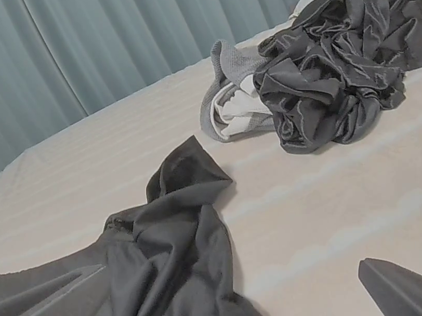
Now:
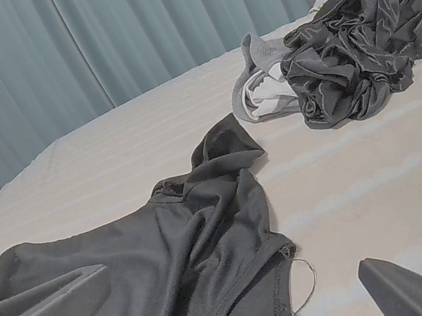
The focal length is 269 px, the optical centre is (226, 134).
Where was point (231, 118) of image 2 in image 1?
[192, 142]
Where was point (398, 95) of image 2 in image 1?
[390, 114]
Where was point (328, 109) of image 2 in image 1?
[308, 132]
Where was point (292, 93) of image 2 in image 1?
[266, 111]
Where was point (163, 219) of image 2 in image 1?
[113, 261]
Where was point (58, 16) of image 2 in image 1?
[30, 20]
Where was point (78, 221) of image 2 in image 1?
[31, 250]
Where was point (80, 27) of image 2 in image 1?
[53, 32]
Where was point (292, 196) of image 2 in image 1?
[263, 244]
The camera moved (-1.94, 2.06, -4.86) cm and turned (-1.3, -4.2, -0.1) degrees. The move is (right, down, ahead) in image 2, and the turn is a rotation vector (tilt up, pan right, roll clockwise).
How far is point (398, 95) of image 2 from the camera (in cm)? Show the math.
Match in image 1: (390, 114)
Lens distortion: too large to triangulate
Estimated depth: about 29.8 cm
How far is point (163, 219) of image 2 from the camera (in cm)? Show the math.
Match in image 1: (113, 261)
Lens distortion: too large to triangulate
Estimated depth: about 28.0 cm
